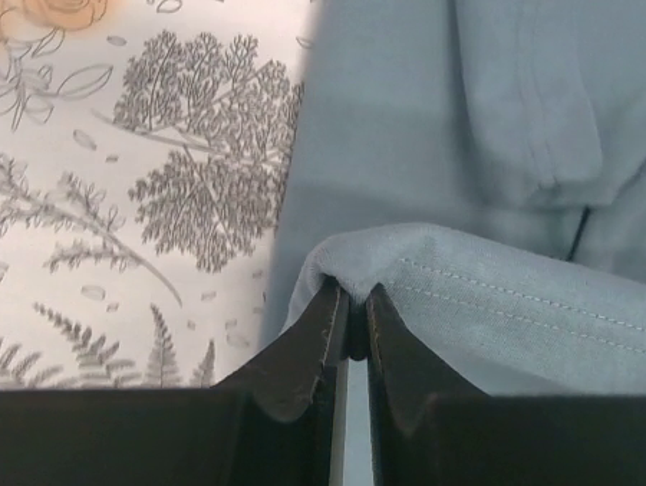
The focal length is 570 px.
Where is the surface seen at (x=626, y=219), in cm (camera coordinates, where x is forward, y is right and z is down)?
(24.2, 13.6, -1.1)

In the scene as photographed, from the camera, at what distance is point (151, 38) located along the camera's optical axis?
7.83 inches

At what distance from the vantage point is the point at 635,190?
23.5 centimetres

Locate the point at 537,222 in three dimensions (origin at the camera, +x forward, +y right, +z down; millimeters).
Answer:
(233, 91, -9)

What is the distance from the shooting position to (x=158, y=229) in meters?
0.221

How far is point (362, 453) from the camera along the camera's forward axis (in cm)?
20.8

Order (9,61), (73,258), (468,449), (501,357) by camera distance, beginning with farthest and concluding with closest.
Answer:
(73,258), (9,61), (501,357), (468,449)

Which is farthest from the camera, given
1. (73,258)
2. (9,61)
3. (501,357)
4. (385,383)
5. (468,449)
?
(73,258)

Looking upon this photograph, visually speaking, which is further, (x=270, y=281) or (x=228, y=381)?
(x=270, y=281)

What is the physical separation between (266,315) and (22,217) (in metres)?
0.099

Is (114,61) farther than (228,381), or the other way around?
(114,61)

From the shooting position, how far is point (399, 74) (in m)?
0.213

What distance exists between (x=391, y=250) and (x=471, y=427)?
0.385 feet

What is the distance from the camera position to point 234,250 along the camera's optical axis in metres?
0.227

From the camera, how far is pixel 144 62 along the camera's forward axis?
201 millimetres

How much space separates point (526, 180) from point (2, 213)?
0.195 meters

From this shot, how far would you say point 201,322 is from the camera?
0.772ft

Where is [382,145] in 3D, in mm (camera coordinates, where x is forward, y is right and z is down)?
(220, 24, -38)

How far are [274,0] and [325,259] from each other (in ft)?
0.349

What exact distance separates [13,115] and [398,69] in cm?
13.9

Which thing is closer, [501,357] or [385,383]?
[385,383]

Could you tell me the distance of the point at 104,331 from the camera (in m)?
0.231

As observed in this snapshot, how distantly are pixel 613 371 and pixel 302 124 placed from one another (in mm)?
137
